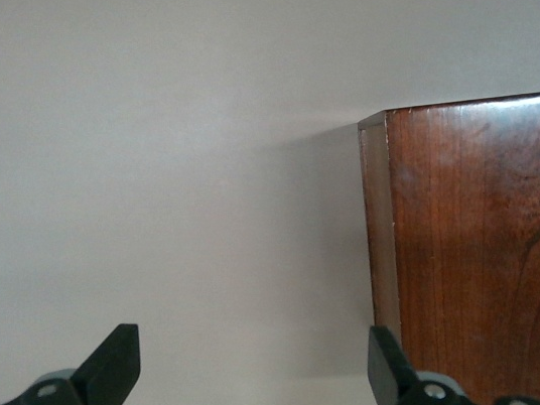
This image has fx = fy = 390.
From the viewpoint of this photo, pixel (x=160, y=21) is 23.2 inches away.
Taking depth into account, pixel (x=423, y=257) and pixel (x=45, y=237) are 23.4 inches apart.
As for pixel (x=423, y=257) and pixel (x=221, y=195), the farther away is pixel (x=221, y=195).
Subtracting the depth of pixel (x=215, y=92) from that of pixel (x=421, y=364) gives -7.5 inches.
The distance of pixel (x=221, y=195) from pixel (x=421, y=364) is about 14.4 inches.
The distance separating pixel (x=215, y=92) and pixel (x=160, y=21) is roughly 5.3 inches.
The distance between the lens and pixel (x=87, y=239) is 25.7 inches.
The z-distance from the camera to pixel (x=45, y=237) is 25.9 inches.
